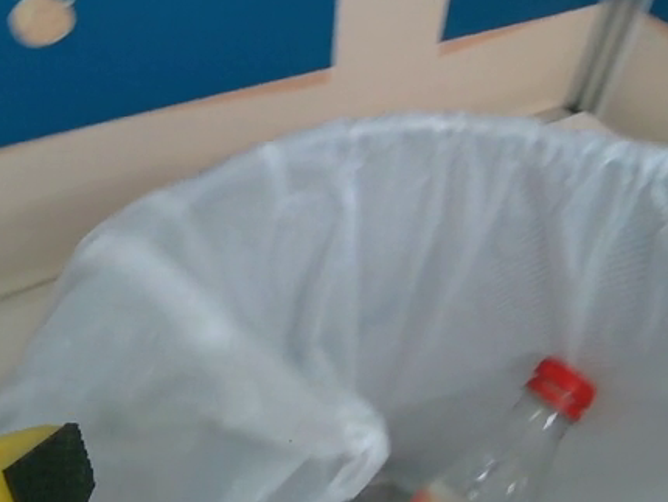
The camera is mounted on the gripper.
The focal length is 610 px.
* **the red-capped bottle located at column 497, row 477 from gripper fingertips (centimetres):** 21
